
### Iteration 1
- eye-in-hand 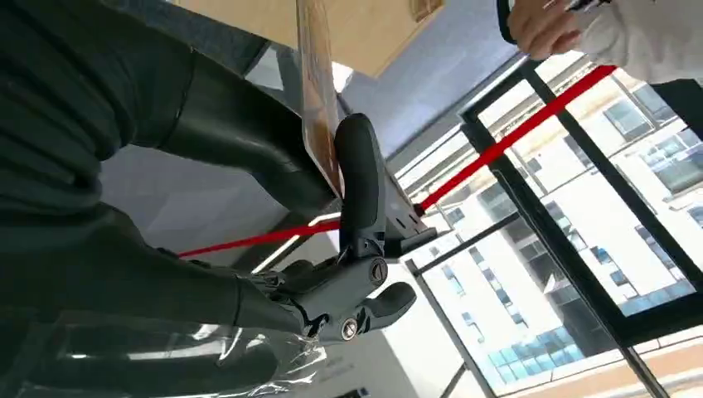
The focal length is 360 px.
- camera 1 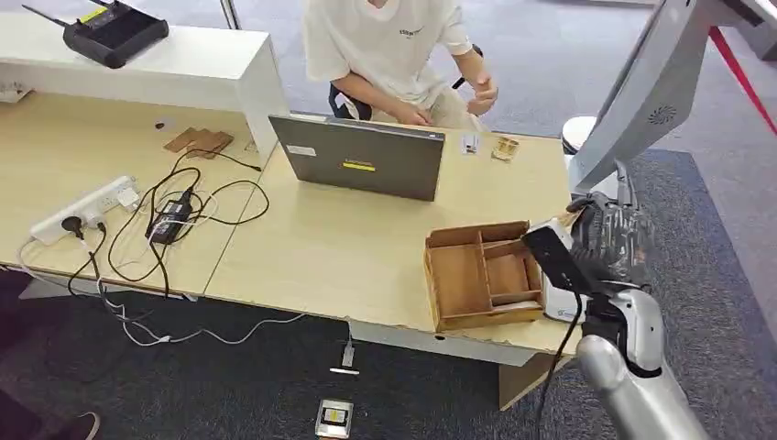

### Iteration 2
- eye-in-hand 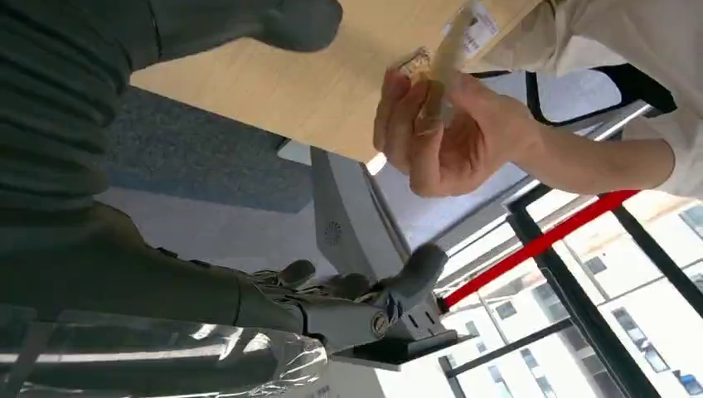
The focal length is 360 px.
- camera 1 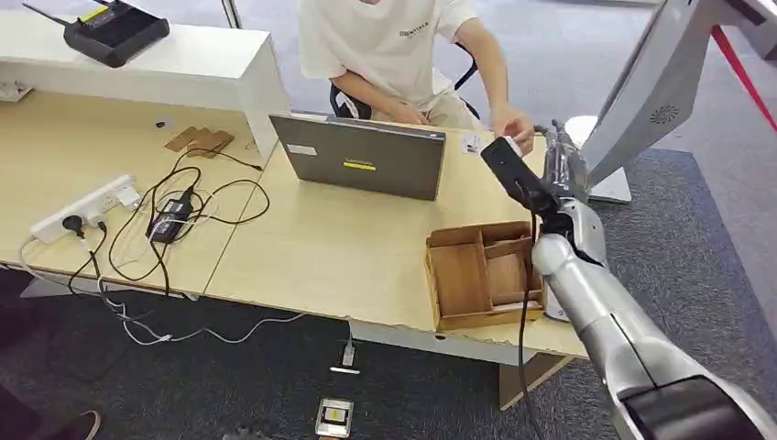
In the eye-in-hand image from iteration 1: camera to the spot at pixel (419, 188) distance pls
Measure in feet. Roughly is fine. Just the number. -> 14
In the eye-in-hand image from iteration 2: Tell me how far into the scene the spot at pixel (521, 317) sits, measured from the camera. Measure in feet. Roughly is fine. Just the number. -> 10
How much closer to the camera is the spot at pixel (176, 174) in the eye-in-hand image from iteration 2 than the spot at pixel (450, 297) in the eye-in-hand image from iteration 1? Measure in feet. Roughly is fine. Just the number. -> 7
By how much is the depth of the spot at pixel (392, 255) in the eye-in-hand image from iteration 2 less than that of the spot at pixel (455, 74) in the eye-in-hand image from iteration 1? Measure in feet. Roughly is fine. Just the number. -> 4
